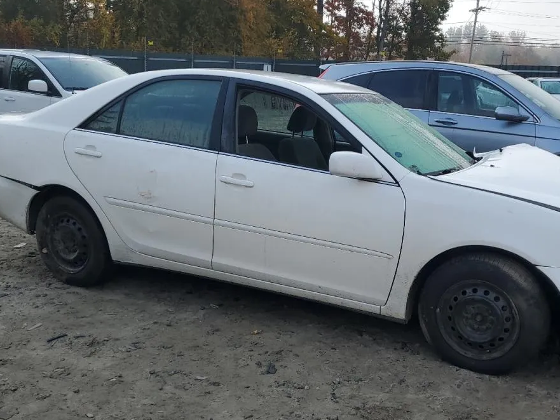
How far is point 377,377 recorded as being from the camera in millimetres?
3824

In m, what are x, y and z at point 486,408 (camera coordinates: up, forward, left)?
(-1.03, 3.46, -1.07)

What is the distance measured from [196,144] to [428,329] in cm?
191

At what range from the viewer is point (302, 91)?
4.43 m

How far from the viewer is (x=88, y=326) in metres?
4.50

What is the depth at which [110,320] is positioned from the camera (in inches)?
181

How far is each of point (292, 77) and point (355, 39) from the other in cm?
4607

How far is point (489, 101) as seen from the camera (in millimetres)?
7347

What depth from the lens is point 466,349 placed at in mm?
3842

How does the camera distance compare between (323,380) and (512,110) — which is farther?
(512,110)

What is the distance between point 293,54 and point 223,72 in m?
40.4

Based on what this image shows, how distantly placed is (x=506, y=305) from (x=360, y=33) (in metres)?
47.7

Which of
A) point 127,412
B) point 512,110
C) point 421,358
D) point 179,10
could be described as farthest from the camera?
point 179,10

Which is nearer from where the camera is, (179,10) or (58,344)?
(58,344)

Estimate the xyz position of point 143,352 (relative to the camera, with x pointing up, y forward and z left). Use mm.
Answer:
(-858, 4122, 817)

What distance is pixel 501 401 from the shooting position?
11.6 ft

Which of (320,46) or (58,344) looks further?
(320,46)

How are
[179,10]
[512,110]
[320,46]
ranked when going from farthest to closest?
[320,46] → [179,10] → [512,110]

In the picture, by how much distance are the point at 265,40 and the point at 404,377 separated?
128 ft

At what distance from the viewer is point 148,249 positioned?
4767 mm

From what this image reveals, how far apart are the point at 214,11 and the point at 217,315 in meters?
33.8

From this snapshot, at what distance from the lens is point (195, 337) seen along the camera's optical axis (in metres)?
4.34

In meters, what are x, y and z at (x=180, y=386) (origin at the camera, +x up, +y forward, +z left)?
(-0.96, 3.70, 0.54)
